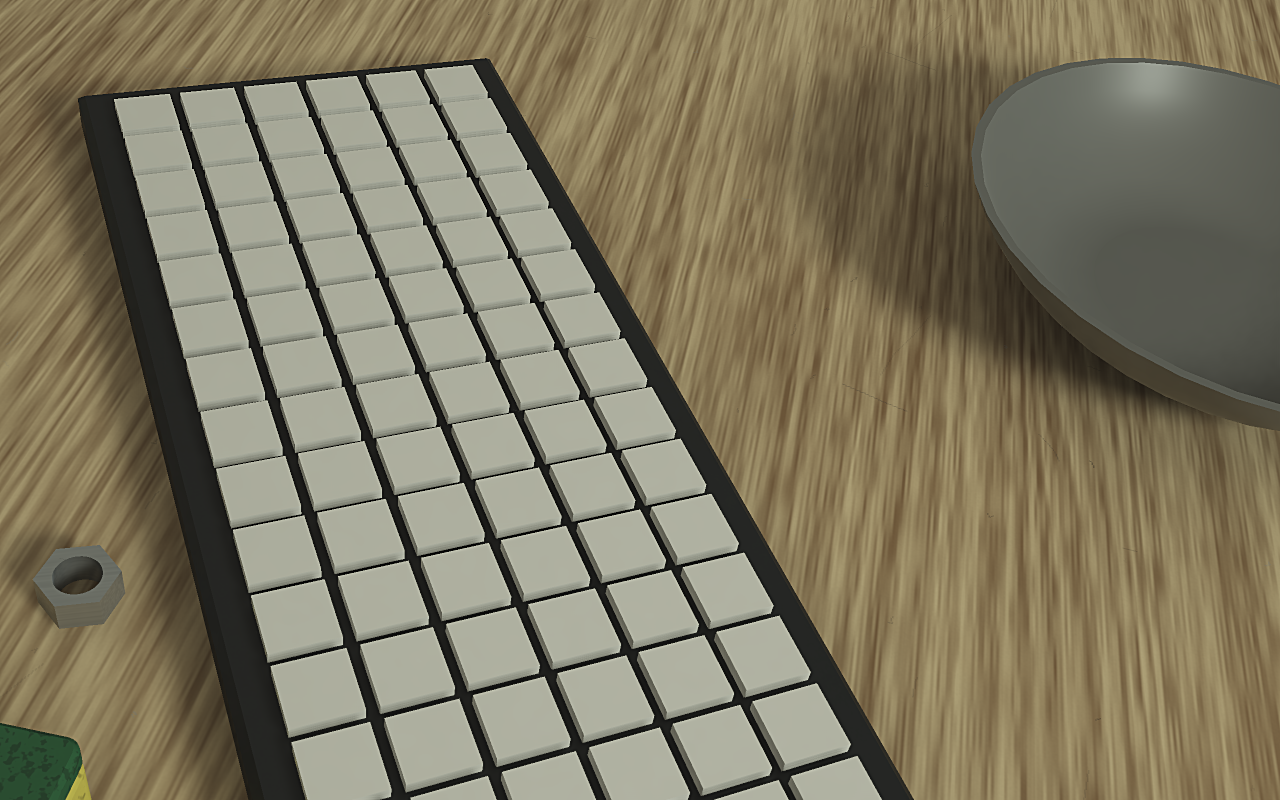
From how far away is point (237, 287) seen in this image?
1.274 ft

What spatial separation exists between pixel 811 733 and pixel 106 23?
34.2 centimetres

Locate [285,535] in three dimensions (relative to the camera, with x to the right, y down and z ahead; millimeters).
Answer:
(-80, 30, 329)

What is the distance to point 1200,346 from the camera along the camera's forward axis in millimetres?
447

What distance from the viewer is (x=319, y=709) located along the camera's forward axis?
299mm

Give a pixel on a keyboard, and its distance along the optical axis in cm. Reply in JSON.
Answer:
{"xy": [445, 464], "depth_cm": 35.1}

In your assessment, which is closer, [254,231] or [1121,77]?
[254,231]

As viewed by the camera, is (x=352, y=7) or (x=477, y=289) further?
(x=352, y=7)

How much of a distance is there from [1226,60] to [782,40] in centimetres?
18.6

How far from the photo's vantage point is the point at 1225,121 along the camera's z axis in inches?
19.79

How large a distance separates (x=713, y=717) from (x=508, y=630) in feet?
0.159

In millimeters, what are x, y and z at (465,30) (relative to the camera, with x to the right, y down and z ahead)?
(-62, -131, 519)

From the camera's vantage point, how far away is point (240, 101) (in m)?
0.447

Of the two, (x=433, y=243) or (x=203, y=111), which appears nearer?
(x=433, y=243)

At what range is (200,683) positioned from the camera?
319mm

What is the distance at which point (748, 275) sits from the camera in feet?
1.461

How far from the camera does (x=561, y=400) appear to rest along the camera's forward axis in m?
0.375

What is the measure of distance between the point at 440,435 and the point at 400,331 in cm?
3.8
